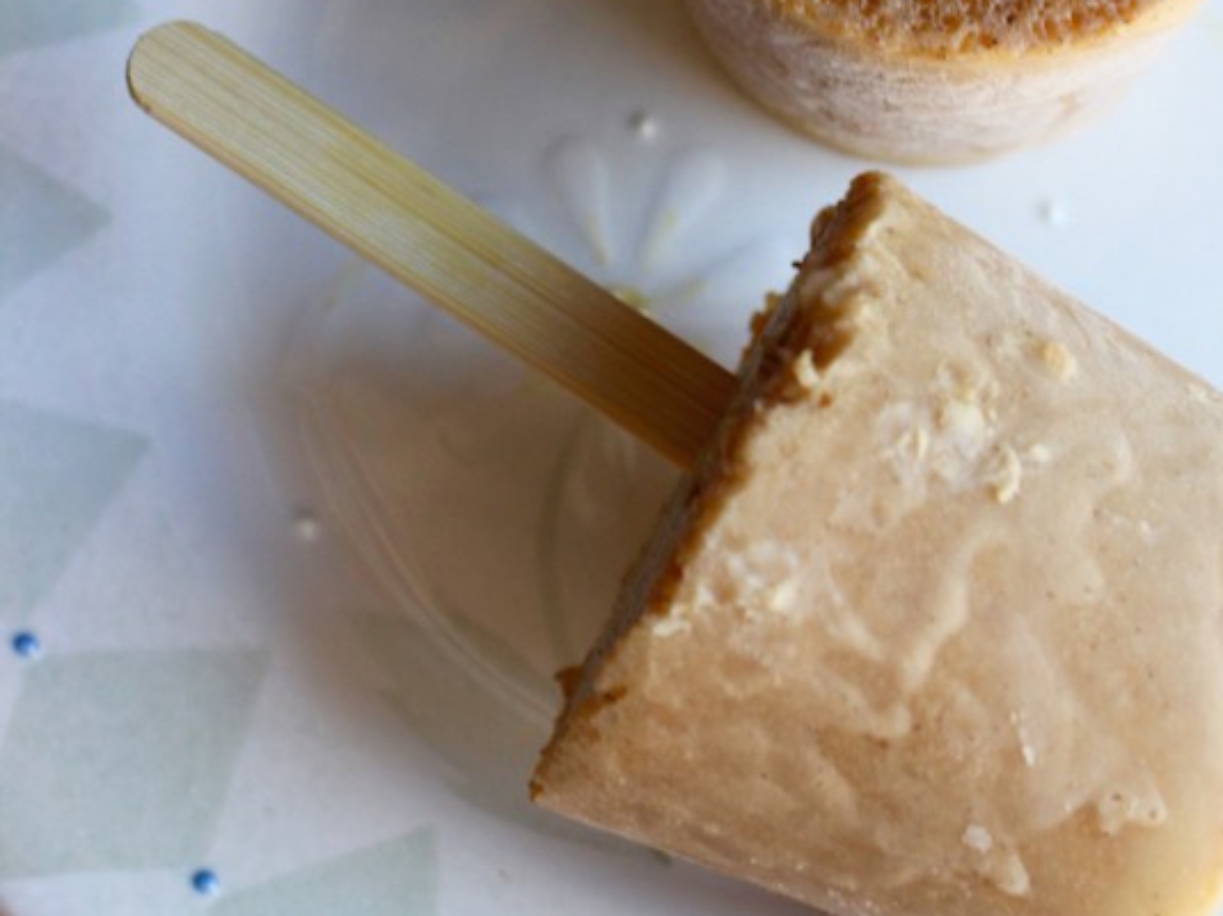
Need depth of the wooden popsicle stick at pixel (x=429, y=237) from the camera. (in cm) 29.0cm.
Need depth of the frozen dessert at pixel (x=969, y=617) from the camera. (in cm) 27.0cm.
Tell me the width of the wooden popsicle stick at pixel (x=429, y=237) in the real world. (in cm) 0.8cm.
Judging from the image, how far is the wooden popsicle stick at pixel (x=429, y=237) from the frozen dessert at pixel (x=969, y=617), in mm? 56mm.
